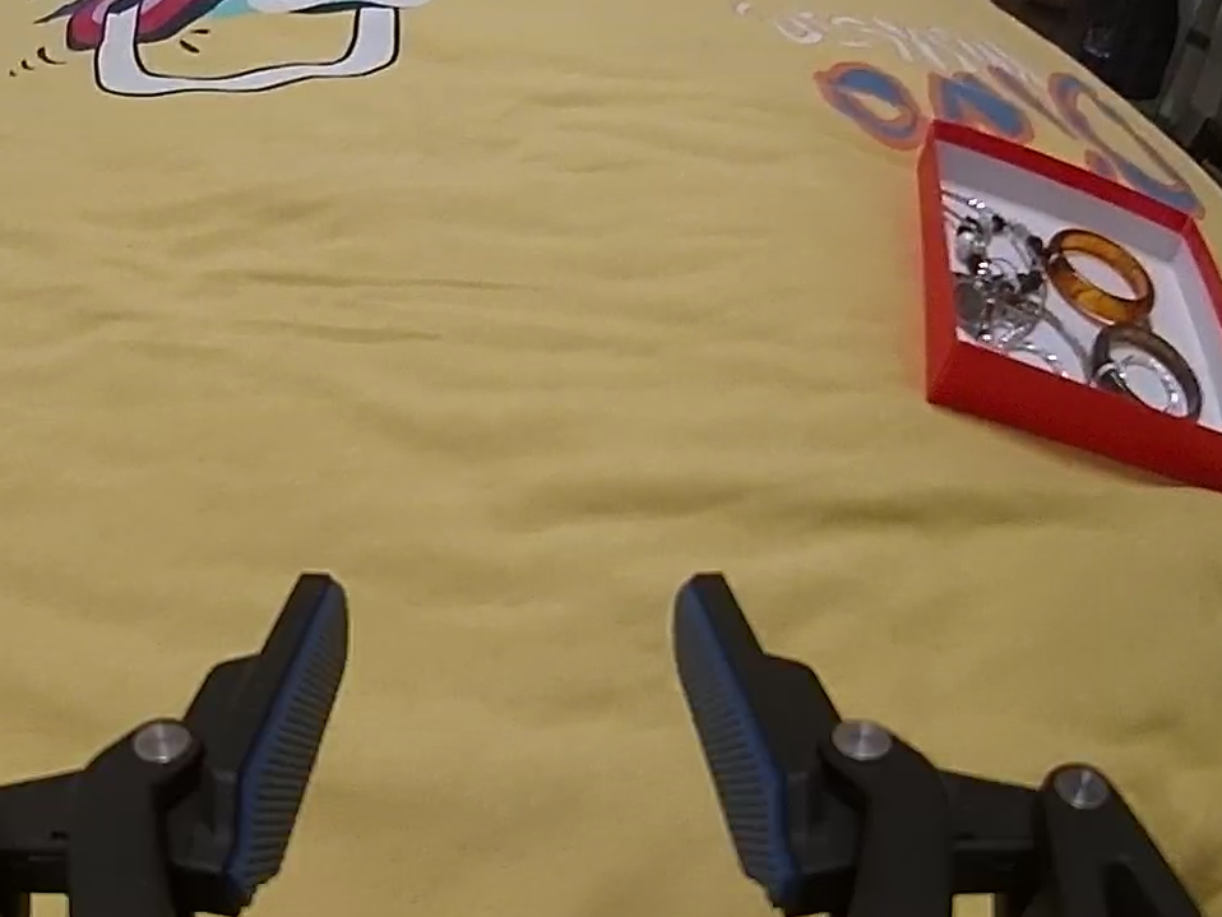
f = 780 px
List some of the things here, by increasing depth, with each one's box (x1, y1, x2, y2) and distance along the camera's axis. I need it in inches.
- dark brown bangle: [1089, 324, 1203, 421], 12.3 in
- amber bangle: [1043, 228, 1154, 325], 13.5 in

